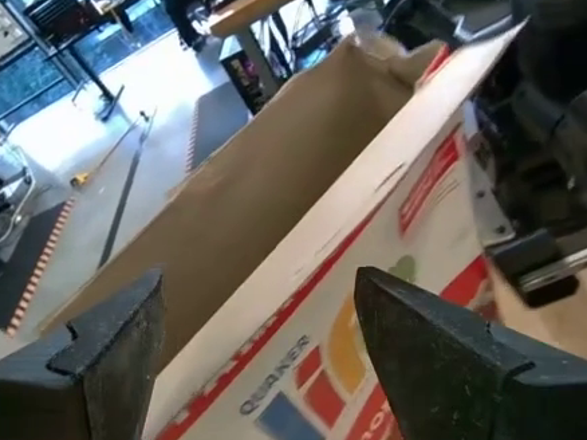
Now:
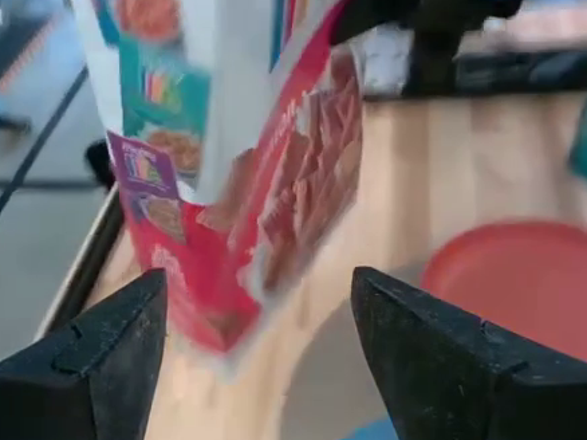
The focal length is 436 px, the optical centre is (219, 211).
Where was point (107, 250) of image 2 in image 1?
out of view
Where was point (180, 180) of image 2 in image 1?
out of view
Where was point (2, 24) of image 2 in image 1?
[22, 224]
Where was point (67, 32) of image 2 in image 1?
[83, 211]
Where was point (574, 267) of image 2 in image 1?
out of view
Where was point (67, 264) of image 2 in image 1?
out of view
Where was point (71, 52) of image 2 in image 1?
[90, 233]
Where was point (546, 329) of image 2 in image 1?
out of view
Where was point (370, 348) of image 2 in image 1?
on the gripper
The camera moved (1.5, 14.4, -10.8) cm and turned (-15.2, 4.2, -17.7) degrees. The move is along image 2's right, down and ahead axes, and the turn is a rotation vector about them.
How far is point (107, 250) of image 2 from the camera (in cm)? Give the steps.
In image 1: out of view, so can't triangulate
Depth ≈ 52.7 cm
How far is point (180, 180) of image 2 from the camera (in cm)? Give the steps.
In image 1: out of view, so can't triangulate
Depth ≈ 17.4 cm
